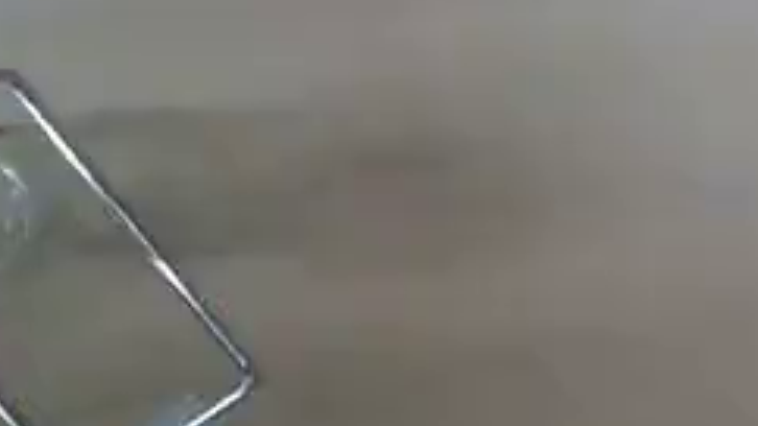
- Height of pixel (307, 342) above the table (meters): 0.000
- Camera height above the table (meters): 0.564
